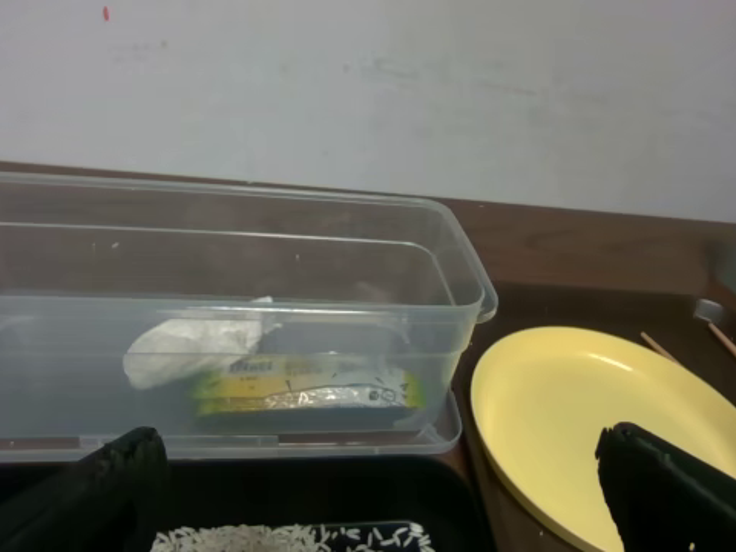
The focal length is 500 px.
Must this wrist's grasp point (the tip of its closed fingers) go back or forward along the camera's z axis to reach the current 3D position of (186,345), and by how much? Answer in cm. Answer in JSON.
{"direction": "forward", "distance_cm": 15.1}

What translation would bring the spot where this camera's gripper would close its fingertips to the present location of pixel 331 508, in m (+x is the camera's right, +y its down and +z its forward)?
(-0.020, 0.085, 0.159)

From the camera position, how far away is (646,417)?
1.086 ft

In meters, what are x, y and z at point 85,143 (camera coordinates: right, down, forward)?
(-0.319, -0.150, 0.566)

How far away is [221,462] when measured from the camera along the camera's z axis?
10.55 inches

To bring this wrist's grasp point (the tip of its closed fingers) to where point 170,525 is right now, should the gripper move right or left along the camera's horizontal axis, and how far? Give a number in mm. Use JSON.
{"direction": "left", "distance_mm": 96}

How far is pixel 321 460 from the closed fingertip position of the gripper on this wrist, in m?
0.194

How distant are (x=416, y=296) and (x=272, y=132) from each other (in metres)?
0.309

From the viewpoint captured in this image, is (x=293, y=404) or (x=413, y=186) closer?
(x=293, y=404)

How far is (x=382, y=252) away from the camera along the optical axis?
0.366 meters

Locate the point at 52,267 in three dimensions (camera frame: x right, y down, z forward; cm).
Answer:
(-21.8, -0.6, 34.8)

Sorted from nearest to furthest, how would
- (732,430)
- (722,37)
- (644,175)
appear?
(732,430)
(722,37)
(644,175)

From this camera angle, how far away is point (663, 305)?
45.4 cm

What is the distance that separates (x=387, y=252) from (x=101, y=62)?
38.9cm

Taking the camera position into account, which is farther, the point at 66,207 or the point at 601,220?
the point at 601,220

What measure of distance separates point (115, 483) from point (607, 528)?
26.4 centimetres

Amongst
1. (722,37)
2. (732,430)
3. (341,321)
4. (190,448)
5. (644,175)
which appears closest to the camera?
(341,321)

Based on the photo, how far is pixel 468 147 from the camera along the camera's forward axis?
1.944ft

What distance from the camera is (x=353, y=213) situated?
0.346 metres

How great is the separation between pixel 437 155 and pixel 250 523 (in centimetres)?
46.2

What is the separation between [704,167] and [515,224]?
0.892 ft

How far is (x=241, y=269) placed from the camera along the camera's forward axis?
0.365 metres

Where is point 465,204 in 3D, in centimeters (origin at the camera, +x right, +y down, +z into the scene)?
(12.1, -8.8, 61.3)

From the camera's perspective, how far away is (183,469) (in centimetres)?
26.2

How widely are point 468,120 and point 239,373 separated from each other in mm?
430

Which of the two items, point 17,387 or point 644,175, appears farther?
point 644,175

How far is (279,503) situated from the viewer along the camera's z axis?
25.3 cm
